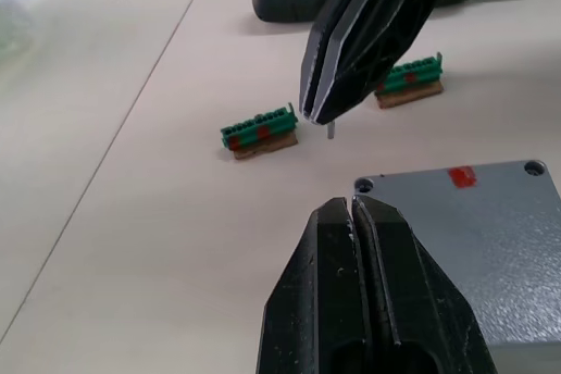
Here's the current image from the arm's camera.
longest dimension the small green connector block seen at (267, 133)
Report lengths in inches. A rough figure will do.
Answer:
2 in
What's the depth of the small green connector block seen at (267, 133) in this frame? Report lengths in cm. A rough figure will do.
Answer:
27 cm
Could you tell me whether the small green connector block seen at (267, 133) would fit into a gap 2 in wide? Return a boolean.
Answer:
true
